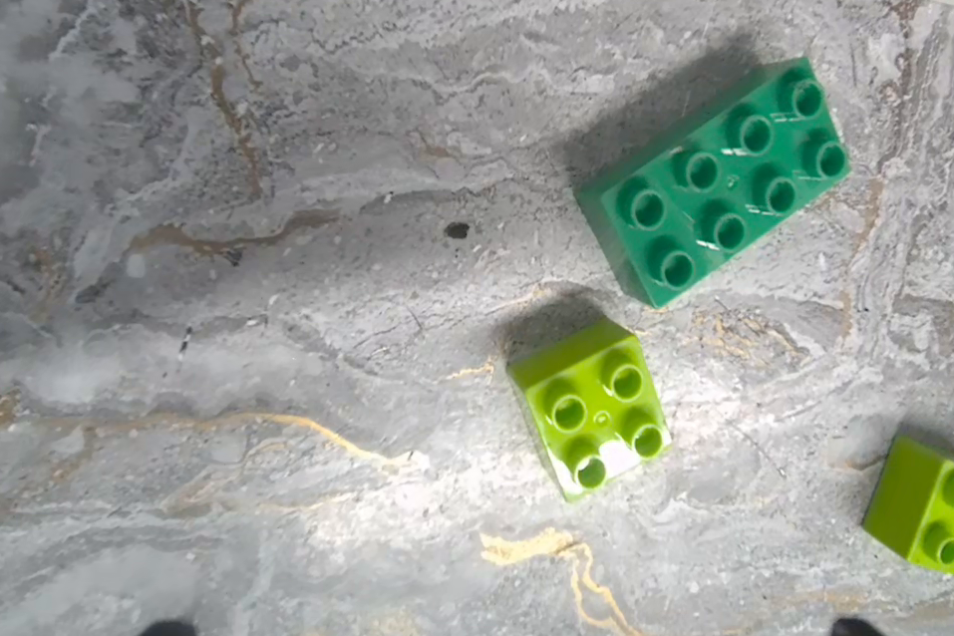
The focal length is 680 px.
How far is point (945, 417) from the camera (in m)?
0.215
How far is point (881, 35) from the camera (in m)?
0.187
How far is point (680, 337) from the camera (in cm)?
18.7
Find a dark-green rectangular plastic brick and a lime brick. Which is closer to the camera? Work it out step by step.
Dark-green rectangular plastic brick: pixel (744, 162), depth: about 16.2 cm
Lime brick: pixel (943, 507), depth: about 19.6 cm
Compare the depths: 16.2 < 19.6
Closer to the camera: dark-green rectangular plastic brick
